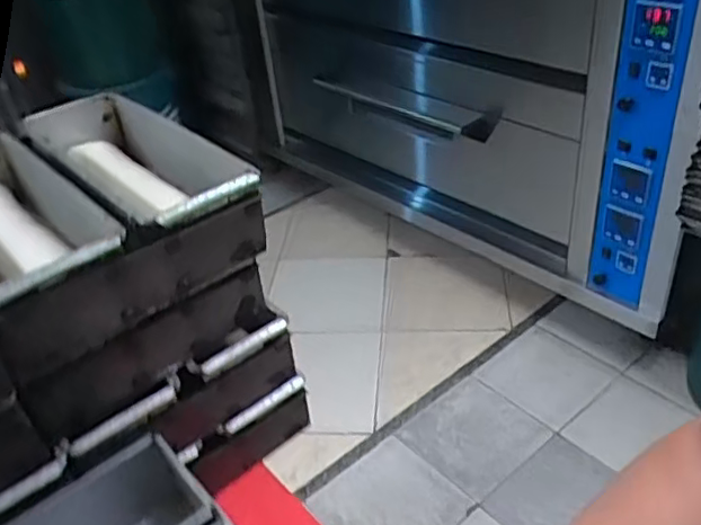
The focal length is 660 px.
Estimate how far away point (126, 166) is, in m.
0.73
